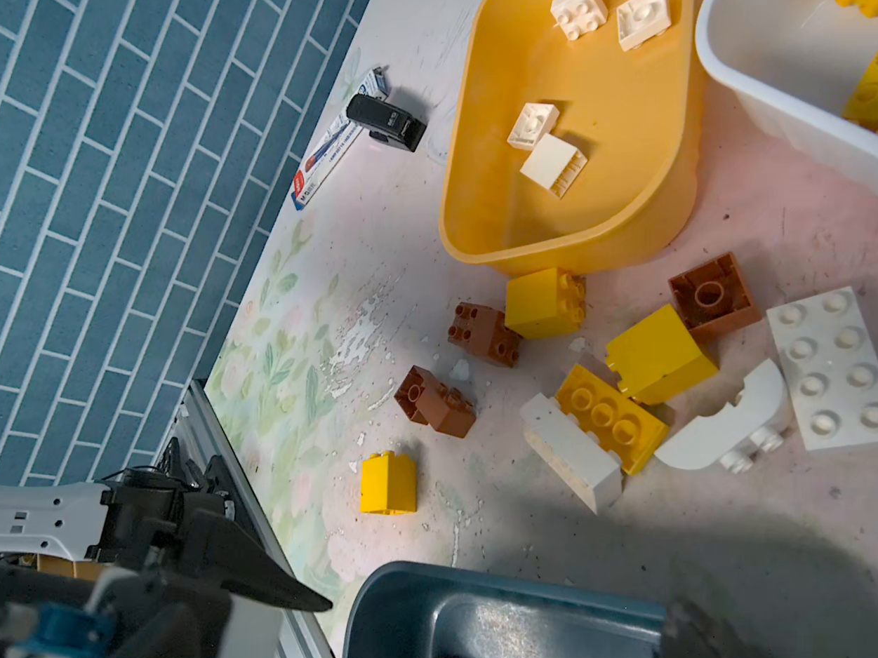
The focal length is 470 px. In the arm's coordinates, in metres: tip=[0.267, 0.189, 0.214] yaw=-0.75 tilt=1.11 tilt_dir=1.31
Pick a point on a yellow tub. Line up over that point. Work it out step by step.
Yellow tub: at (625, 97)
Going straight down, the gripper lands at: (705, 608)
Gap right in the picture ≈ 0.026 m, after correcting for the viewing angle (in raw pixels, the point is left of the landing spot)
Gap up in the picture ≈ 0.303 m
Picture right, in the arm's axes = (cos(yaw), sin(yaw)) = (cos(-0.75), sin(-0.75)) = (0.732, -0.682)
Picture up, in the arm's axes = (-sin(yaw), cos(yaw)) = (0.682, 0.732)
Move = gap right × picture right + gap up × picture up = 0.026 × (0.732, -0.682) + 0.303 × (0.682, 0.732) = (0.226, 0.204) m
Target = tip + move = (0.267, 0.189) + (0.226, 0.204) = (0.493, 0.393) m
Distance to move = √(0.226² + 0.204²) = 0.304 m
Lined up already (within 0.02 m)? 0.304 ≥ 0.02, so no
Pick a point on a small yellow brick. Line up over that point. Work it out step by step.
Small yellow brick: at (387, 471)
Going straight down, the gripper lands at: (705, 608)
Gap right in the picture ≈ -0.193 m
Gap up in the picture ≈ 0.088 m
Picture right, in the arm's axes = (cos(yaw), sin(yaw)) = (cos(-0.75), sin(-0.75)) = (0.732, -0.682)
Picture up, in the arm's axes = (-sin(yaw), cos(yaw)) = (0.682, 0.732)
Move = gap right × picture right + gap up × picture up = -0.193 × (0.732, -0.682) + 0.088 × (0.682, 0.732) = (-0.081, 0.196) m
Target = tip + move = (0.267, 0.189) + (-0.081, 0.196) = (0.186, 0.385) m
Distance to move = √((-0.081)² + 0.196²) = 0.212 m
Lined up already (within 0.02 m)? 0.212 ≥ 0.02, so no
